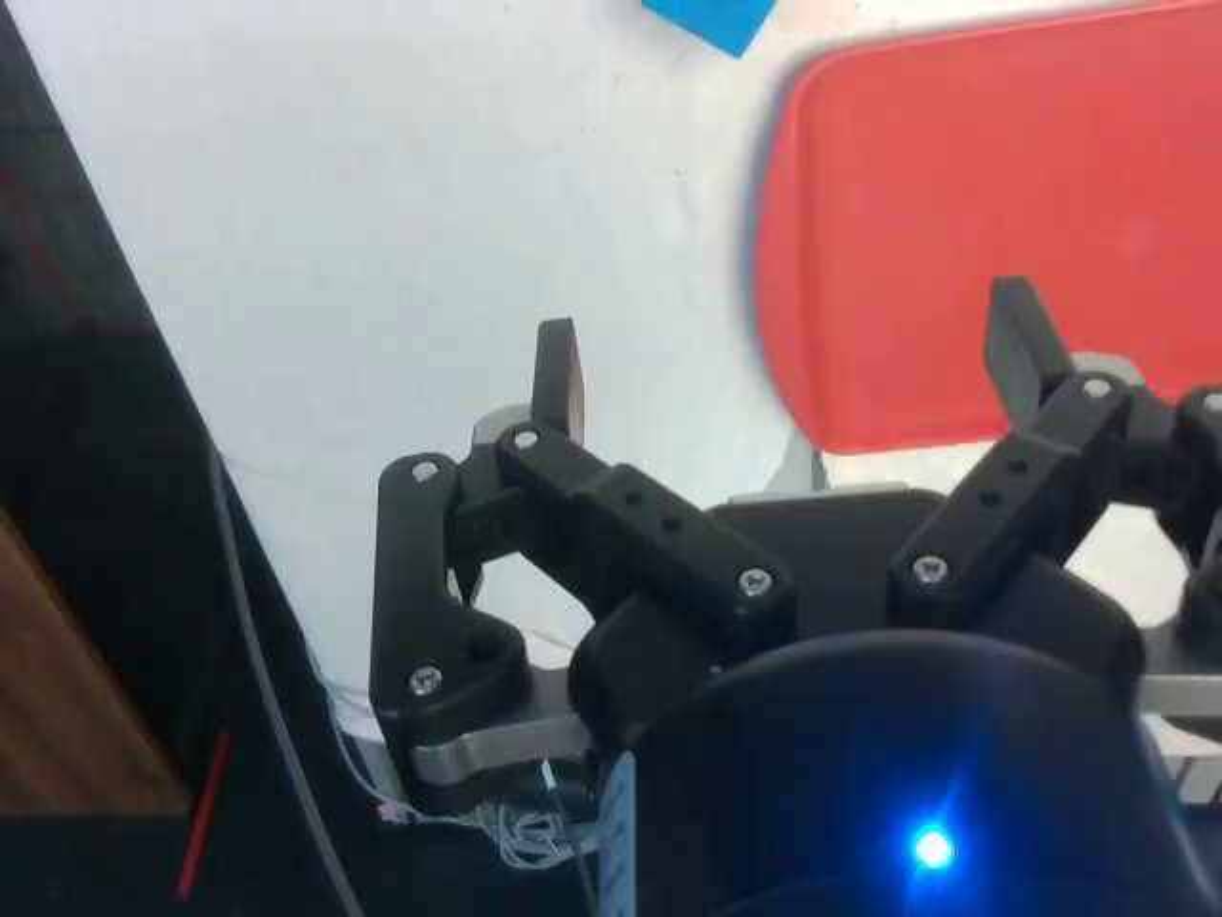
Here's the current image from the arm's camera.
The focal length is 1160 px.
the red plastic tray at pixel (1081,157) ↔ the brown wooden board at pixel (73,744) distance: 966 mm
